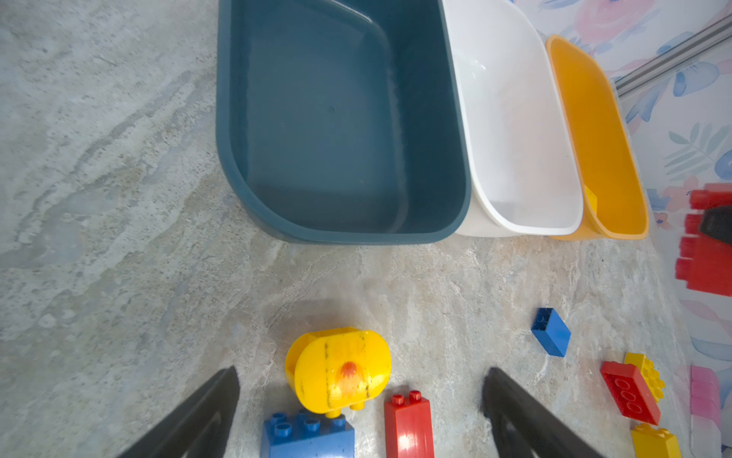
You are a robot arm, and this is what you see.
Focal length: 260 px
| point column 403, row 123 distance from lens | 10 inches |
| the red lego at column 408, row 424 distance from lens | 7 inches |
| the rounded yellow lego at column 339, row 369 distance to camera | 6 inches |
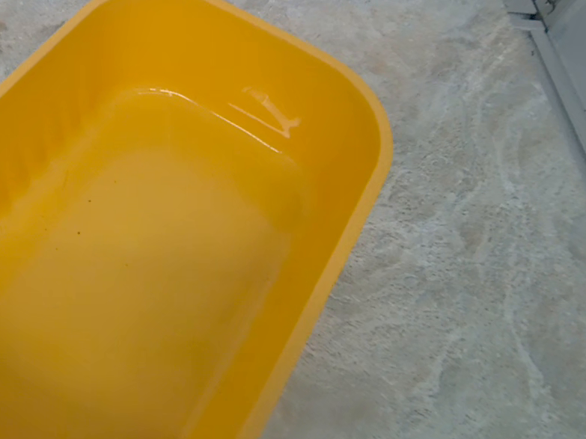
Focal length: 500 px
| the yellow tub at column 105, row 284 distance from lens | 9 inches |
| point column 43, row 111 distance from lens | 9 inches |
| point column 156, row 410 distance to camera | 9 inches |
